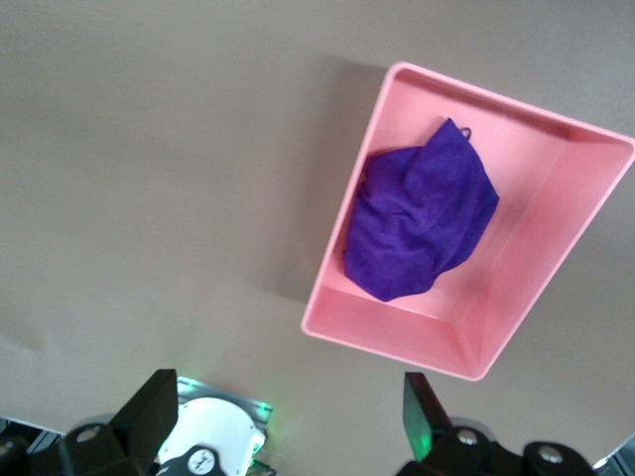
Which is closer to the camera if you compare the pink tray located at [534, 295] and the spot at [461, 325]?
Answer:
pink tray located at [534, 295]
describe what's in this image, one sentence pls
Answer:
A crumpled purple cloth lies in a pink rectangular tray on a plain grey surface, with dark gripper parts and a white part lit green along the bottom edge.
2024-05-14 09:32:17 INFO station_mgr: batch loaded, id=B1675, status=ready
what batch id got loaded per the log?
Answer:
The batch id loaded was B1675.
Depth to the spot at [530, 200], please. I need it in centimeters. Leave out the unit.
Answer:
47.9
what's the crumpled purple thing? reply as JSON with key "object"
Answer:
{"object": "cloth"}
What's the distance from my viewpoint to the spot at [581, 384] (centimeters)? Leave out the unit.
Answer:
60.3
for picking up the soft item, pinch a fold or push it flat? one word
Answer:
Pinch
